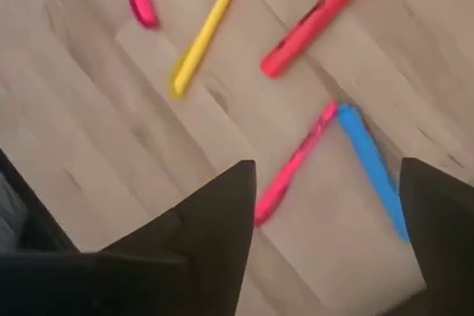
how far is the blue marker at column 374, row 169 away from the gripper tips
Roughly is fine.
8 inches.
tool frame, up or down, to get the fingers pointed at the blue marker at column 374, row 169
Down.
